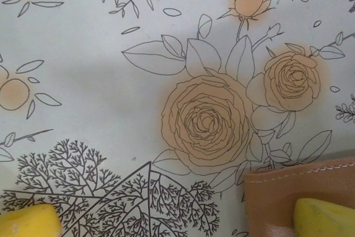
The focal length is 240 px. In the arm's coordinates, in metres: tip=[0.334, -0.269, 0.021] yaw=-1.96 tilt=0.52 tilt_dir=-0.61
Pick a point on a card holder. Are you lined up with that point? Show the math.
Card holder: at (275, 203)
Spot straight below the gripper: (171, 210)
Error right in the image ≈ 0.041 m
Error up in the image ≈ 0.003 m
Image right, in the arm's axes = (cos(yaw), sin(yaw)) = (cos(-1.96), sin(-1.96)) = (-0.379, -0.925)
Image up, in the arm's axes = (-sin(yaw), cos(yaw)) = (0.925, -0.379)
Move = error right × image right + error up × image up = 0.041 × (-0.379, -0.925) + 0.003 × (0.925, -0.379) = (-0.013, -0.039) m
Goal = tip + move = (0.334, -0.269) + (-0.013, -0.039) = (0.321, -0.308) m
Distance to move = √((-0.013)² + (-0.039)²) = 0.041 m
Lined up (within 0.02 m)? 0.041 ≥ 0.02, so no
